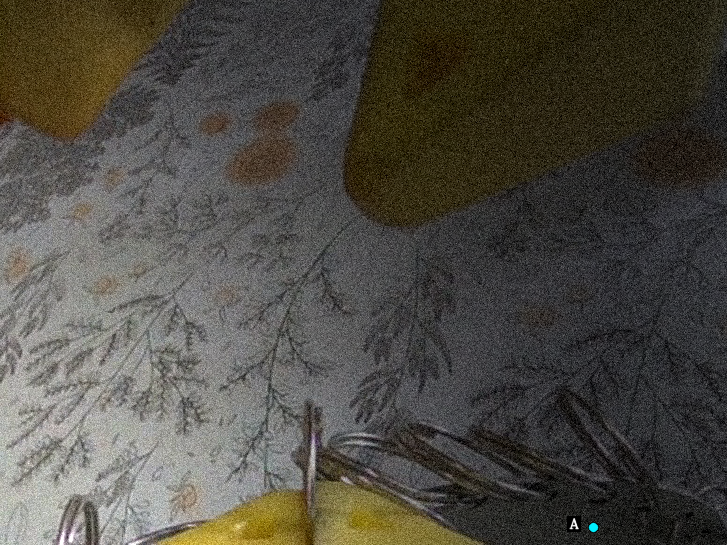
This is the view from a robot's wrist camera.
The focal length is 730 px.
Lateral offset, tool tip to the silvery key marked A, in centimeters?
6.9 to the right
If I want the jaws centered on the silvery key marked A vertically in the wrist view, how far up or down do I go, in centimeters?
6.2 down
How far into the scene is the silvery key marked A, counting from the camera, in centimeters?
17.4
